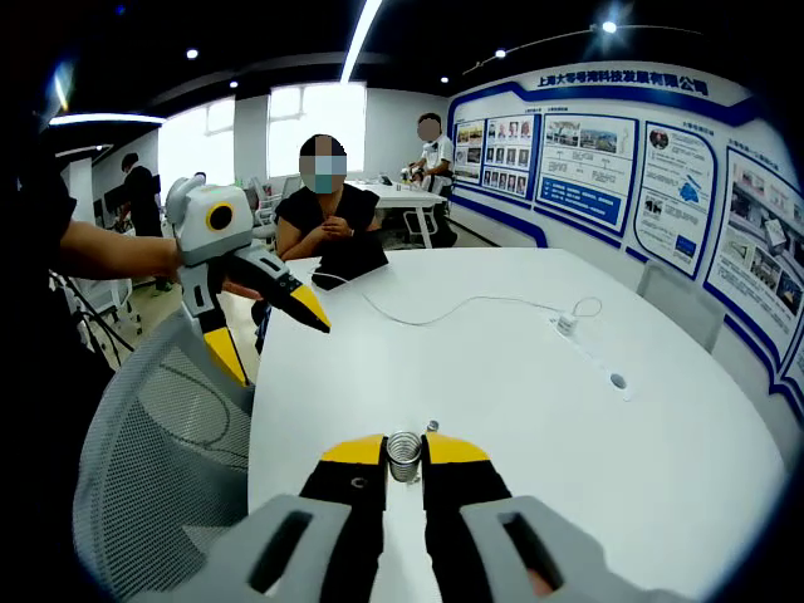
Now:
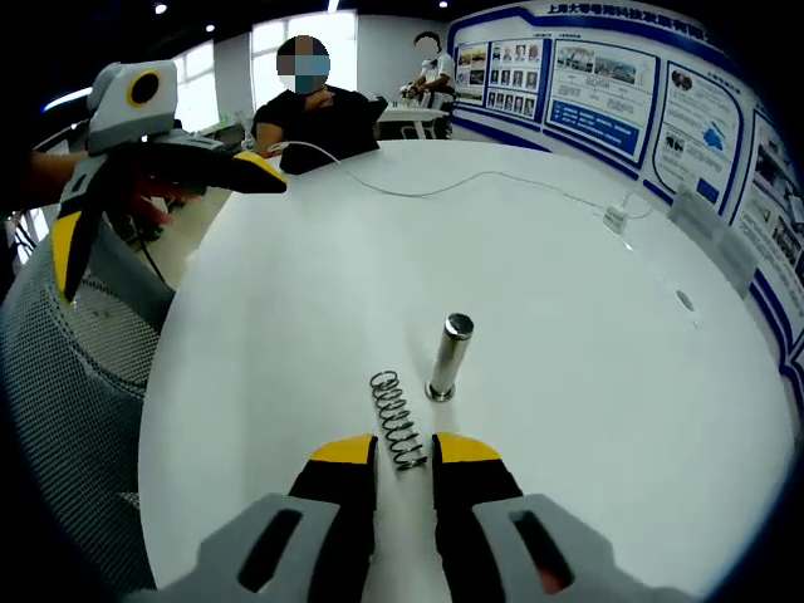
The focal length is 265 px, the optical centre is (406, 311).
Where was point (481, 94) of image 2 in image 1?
[478, 173]
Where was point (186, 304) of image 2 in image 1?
[265, 402]
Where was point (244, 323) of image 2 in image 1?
[318, 415]
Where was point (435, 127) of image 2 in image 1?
[434, 211]
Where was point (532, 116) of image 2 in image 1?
[523, 194]
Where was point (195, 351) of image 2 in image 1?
[286, 428]
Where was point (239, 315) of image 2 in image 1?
[314, 410]
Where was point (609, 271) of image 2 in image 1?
[548, 374]
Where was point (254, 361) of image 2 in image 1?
[330, 436]
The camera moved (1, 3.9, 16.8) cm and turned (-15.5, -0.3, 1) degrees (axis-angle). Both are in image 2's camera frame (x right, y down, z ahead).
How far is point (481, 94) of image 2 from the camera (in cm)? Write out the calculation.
In image 1: (478, 173)
Lens distortion: too large to triangulate
Estimated depth ≈ 262.0 cm
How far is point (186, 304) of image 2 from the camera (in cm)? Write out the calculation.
In image 1: (265, 402)
Lens distortion: too large to triangulate
Estimated depth ≈ 18.1 cm
